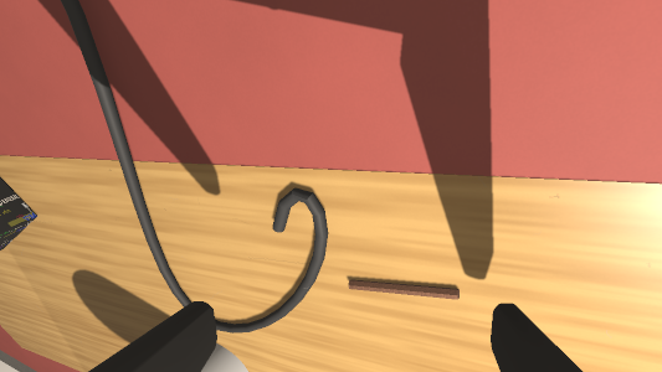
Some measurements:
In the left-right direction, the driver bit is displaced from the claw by 2 cm right.
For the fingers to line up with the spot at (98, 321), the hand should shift 23 cm left.
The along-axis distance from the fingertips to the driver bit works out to 3 cm.
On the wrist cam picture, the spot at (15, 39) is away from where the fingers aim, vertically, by 9 cm up.
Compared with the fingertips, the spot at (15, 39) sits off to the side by 15 cm left.
